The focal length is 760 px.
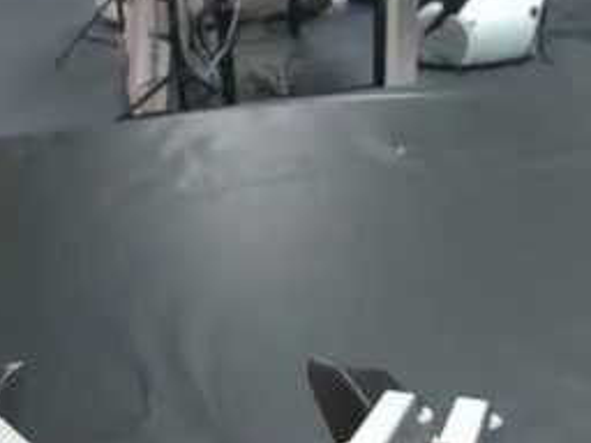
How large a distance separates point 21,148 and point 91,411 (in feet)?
1.01

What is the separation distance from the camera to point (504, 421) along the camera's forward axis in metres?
0.33

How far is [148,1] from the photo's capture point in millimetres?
2487

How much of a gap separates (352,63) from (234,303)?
9.059 ft

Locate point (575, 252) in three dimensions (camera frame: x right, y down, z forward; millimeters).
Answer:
(141, 16, 432)

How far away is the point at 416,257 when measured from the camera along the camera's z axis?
0.43 metres

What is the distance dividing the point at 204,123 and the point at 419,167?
172 millimetres

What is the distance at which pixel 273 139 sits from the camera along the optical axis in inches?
22.16

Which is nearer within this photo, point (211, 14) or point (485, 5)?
point (211, 14)

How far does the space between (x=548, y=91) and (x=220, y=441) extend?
16.07 inches

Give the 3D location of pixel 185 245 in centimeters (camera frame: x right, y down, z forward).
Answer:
(-6.5, 1.4, 44.5)

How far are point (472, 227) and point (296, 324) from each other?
5.06 inches

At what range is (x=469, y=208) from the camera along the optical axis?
0.47 meters

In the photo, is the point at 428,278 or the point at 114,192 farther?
the point at 114,192

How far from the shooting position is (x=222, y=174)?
20.48 inches

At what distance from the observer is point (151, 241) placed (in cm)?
45.1

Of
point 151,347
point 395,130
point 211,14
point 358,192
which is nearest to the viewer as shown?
point 151,347

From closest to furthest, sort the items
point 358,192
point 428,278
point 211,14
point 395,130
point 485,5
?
point 428,278
point 358,192
point 395,130
point 211,14
point 485,5

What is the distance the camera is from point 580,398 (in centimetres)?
34.1

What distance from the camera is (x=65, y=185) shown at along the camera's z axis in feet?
1.69

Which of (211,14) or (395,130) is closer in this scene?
(395,130)

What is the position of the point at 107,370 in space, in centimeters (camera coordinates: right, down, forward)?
(-9.0, 7.2, 35.5)

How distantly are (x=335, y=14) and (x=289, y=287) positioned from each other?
3.38 metres
